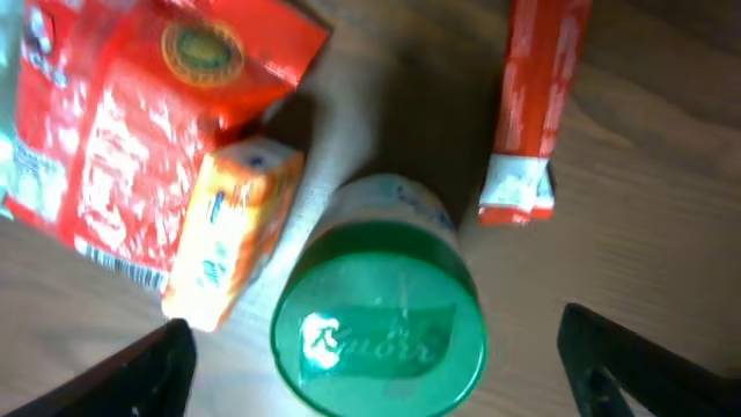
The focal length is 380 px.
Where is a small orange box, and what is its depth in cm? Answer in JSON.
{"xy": [232, 232], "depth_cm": 13.9}
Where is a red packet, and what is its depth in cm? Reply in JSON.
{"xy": [138, 127], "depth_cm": 14.5}
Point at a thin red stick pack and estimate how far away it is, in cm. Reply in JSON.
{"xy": [533, 104], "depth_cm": 15.3}
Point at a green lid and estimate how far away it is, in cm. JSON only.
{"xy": [379, 341], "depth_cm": 10.1}
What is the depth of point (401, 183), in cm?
16.6
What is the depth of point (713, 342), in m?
0.196
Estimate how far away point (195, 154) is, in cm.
15.0
